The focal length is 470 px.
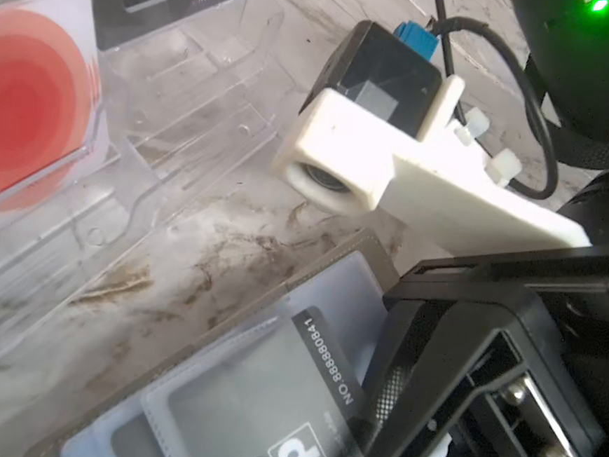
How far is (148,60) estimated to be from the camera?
0.750ft

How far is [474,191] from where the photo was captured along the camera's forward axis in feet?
0.464

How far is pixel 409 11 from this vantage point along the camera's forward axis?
413 millimetres

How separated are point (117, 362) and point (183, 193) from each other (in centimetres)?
7.5

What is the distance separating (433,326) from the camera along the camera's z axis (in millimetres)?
162

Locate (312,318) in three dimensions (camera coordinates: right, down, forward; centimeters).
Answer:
(0.2, 2.8, 15.9)

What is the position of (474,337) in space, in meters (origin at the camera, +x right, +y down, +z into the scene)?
(0.045, 0.028, 0.136)

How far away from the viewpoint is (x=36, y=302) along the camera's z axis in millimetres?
153

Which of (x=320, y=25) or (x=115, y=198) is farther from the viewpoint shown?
(x=320, y=25)

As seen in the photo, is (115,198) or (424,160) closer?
(424,160)

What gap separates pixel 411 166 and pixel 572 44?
7.1 centimetres

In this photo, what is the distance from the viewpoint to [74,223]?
172 mm

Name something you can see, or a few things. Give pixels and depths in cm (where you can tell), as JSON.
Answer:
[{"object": "clear plastic tray", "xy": [203, 72]}, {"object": "black VIP card", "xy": [320, 364], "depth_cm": 15.4}, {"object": "red circle", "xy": [8, 106], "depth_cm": 11.8}]

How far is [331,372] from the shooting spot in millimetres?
154

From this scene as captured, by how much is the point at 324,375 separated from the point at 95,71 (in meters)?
0.115

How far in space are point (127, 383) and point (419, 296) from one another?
10.4cm

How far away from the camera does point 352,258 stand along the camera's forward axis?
18.1cm
